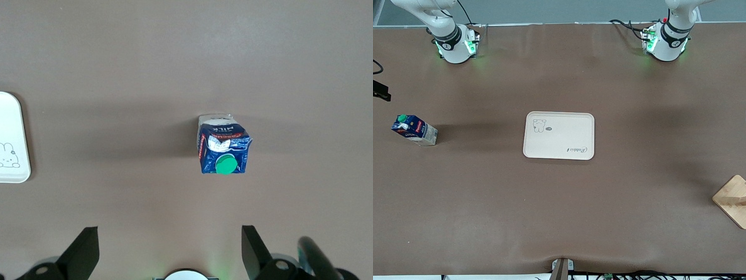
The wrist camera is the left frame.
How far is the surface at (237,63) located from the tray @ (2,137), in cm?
56.1
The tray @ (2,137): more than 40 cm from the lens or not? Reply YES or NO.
YES
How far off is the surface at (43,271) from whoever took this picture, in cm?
10.1
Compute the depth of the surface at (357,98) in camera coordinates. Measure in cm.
53.9
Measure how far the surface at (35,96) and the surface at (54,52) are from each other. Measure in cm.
10.9
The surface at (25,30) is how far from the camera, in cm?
50.3
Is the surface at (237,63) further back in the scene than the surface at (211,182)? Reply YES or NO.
NO
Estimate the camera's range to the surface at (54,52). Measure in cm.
51.5
